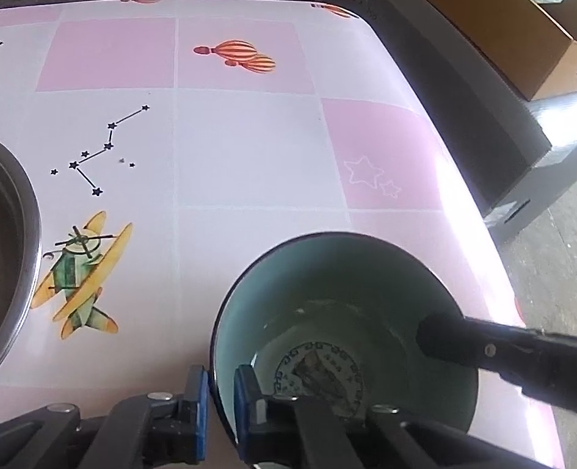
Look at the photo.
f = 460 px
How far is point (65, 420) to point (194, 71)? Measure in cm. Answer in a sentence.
The vector from point (65, 420) to point (194, 71) has a length of 28.3 centimetres.
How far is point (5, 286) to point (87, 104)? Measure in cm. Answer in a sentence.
The vector from point (5, 286) to point (87, 104) has a length of 14.2 centimetres.
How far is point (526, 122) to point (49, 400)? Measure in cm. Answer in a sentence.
The vector from point (526, 122) to point (49, 400) has a length of 61.7 centimetres.
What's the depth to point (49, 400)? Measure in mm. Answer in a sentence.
Point (49, 400) appears at a camera distance of 181 millimetres.
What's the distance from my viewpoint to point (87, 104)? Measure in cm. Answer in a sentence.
Along the camera's viewing axis, point (87, 104) is 27.6 centimetres out.
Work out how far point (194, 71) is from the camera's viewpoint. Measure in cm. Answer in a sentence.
From the lens, point (194, 71) is about 31.2 centimetres away.
